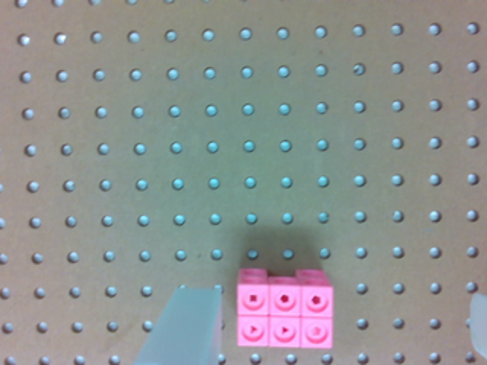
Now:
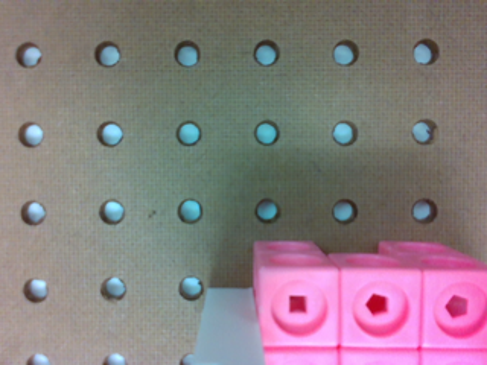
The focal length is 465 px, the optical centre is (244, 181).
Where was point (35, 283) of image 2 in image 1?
[145, 288]
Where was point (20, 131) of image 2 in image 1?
[137, 219]
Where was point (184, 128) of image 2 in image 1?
[213, 215]
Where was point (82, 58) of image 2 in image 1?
[166, 186]
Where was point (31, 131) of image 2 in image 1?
[142, 218]
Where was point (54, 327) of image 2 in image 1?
[155, 308]
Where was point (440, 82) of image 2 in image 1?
[330, 195]
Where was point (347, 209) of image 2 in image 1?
[289, 253]
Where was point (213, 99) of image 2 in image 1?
[226, 204]
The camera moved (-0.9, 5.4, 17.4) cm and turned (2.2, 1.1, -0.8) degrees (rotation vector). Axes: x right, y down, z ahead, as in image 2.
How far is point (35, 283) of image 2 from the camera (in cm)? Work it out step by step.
In image 1: (145, 288)
Lens distortion: small
Corrected for the turn = (145, 288) rotated by (-2.2, -1.1, 0.8) degrees = (133, 306)
Disparity in x = 133 - 35 = 98 px
Pixels from centre = 133 - 244 = -111 px
Depth = (focal length * move right - pixels from centre * move ahead) / disparity = (465 * (-0.9) - (-111) * 17.4) / 98 = (-418.5 - (-1931.4)) / 98 = 1512.9 / 98 = 15.4 cm
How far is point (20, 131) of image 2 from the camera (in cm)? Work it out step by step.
In image 1: (137, 219)
Lens distortion: small
Corrected for the turn = (137, 219) rotated by (-2.2, -1.1, 0.8) degrees = (126, 236)
Disparity in x = 126 - 20 = 106 px
Pixels from centre = 126 - 244 = -118 px
Depth = (focal length * move right - pixels from centre * move ahead) / disparity = (465 * (-0.9) - (-118) * 17.4) / 106 = (-418.5 - (-2053.2)) / 106 = 1634.7 / 106 = 15.4 cm
